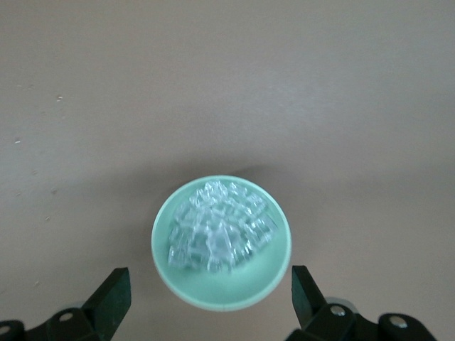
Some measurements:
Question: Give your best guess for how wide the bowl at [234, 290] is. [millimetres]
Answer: I'd estimate 134 millimetres.

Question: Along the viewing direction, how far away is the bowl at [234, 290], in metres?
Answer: 0.290 metres.

